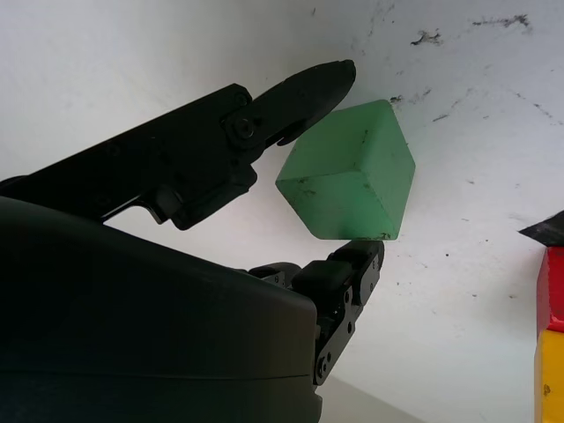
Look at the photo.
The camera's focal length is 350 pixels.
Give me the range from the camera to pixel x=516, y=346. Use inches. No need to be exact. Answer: 12 inches.
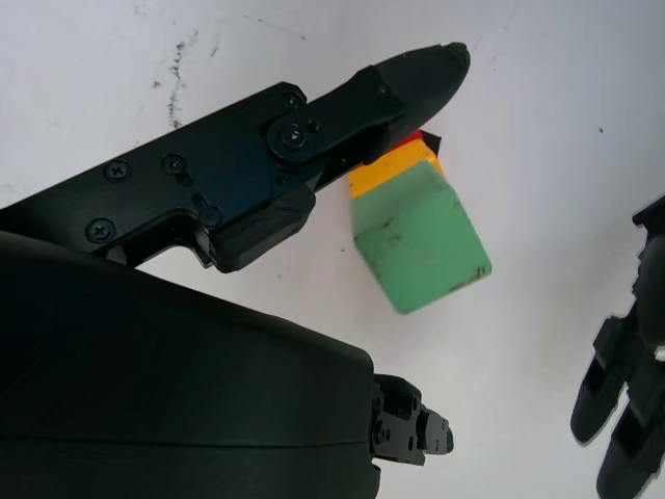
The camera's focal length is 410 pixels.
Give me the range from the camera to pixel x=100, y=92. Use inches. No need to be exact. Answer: 11 inches.
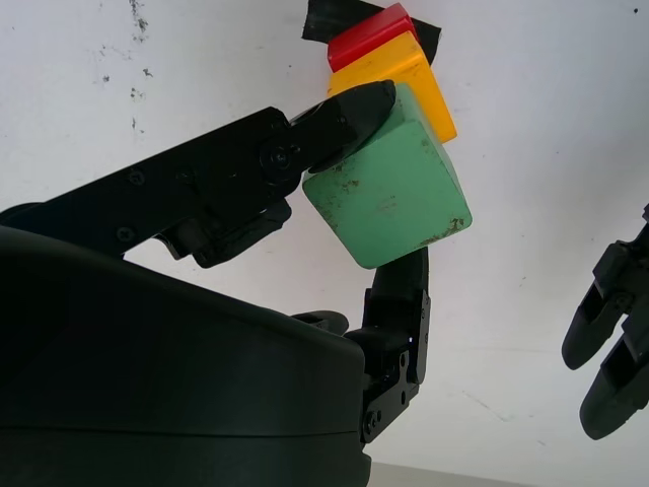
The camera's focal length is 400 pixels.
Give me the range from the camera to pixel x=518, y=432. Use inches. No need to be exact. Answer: 22 inches.
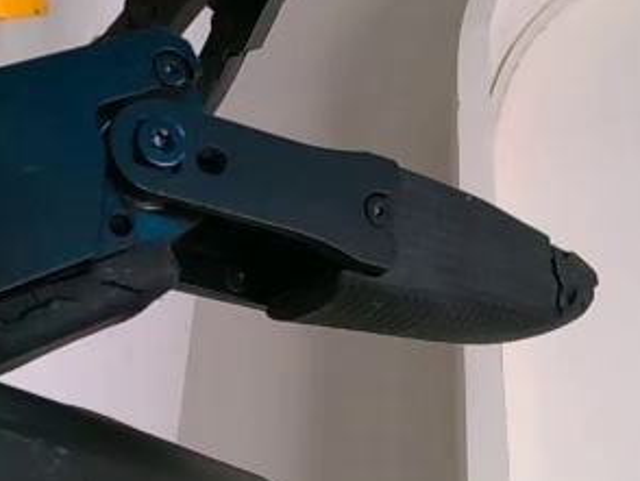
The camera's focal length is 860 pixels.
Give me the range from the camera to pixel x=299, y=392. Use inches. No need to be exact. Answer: 26 inches.
